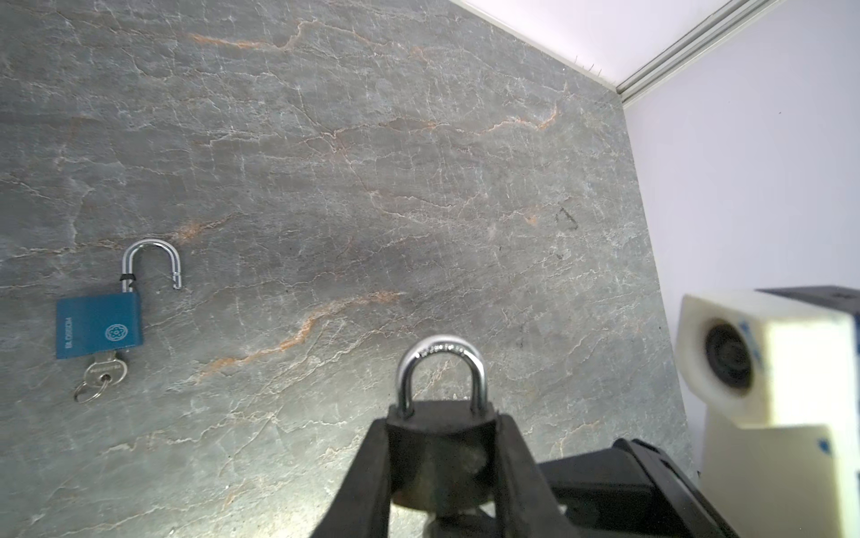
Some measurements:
7 cm of clearance, enough for the black padlock at [443, 432]? Answer yes or no.
yes

